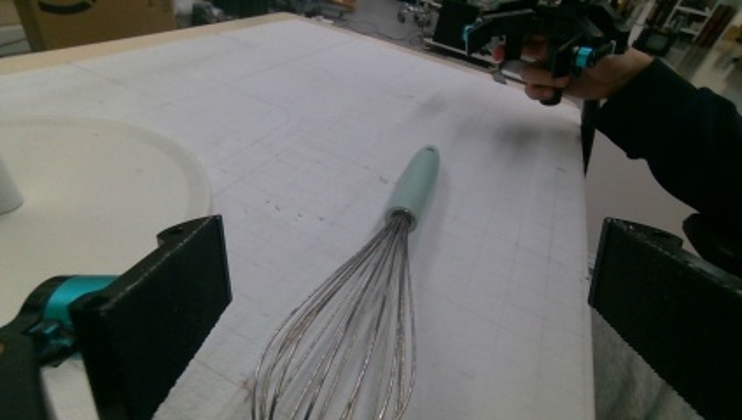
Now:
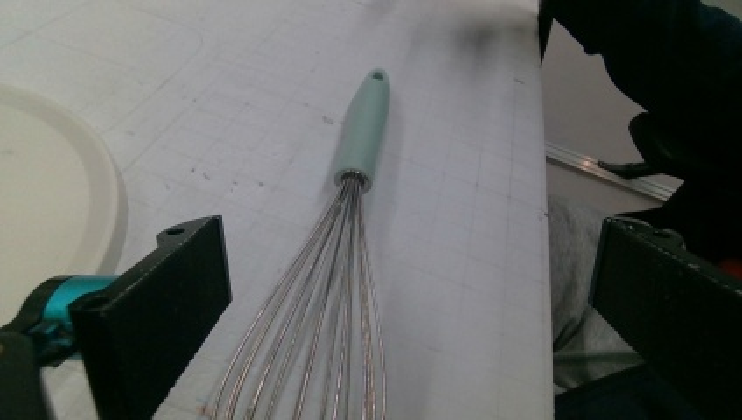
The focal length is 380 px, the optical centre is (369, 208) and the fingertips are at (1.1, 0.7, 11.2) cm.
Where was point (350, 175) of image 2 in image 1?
[399, 213]
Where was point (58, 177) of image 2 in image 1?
[168, 192]
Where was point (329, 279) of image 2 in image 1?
[371, 295]
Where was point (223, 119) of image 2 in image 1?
[297, 170]
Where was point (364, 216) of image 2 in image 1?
[409, 252]
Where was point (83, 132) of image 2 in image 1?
[192, 164]
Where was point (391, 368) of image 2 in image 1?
[422, 385]
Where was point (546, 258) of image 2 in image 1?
[587, 315]
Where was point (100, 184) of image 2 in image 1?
[197, 199]
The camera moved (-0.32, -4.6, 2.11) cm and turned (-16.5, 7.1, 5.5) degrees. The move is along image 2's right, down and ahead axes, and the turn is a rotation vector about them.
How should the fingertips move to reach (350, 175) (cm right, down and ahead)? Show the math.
Match in image 1: (399, 213)
Lens distortion: small
With the camera's turn undone = (399, 213) rotated by (16.5, -7.1, -5.5) degrees = (347, 100)
Parallax in y = 100 - 175 = -75 px
Pixels from centre = 100 - 208 = -108 px
Depth = (focal length * move down - pixels from centre * move ahead) / parallax = (380 * (-4.6) - (-108) * 2.11) / (-75) = (-1748 - (-227.88)) / (-75) = -1520.12 / (-75) = 20.3 cm
Right of the camera = (x - centre x) * depth / focal length = (350 - 369) * 20.3 / 380 = -1.0 cm
Down from the camera = (y - centre y) * depth / focal length = (175 - 208) * 20.3 / 380 = -1.8 cm
From the fingertips = (right, down, depth) - fingertips = (-1.0, -1.8, 20.3) - (1.1, 0.7, 11.2) = (-2.1, -2.5, 9.1) cm
Between the fingers? no
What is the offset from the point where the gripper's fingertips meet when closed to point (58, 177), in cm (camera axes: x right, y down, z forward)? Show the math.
Match in image 1: (168, 192)
Lens distortion: small
With the camera's turn undone = (168, 192) rotated by (16.5, -7.1, -5.5) degrees = (84, 97)
Parallax in y = 97 - 177 = -80 px
Pixels from centre = 97 - 208 = -111 px
Depth = (focal length * move down - pixels from centre * move ahead) / parallax = (380 * (-4.6) - (-111) * 2.11) / (-80) = (-1748 - (-234.21)) / (-80) = -1513.79 / (-80) = 18.9 cm
Right of the camera ~ -15.6 cm
Down from the camera ~ -1.6 cm
From the fingertips = (right, down, depth) - fingertips = (-15.6, -1.6, 18.9) - (1.1, 0.7, 11.2) = (-16.7, -2.3, 7.7) cm
Between the fingers? no
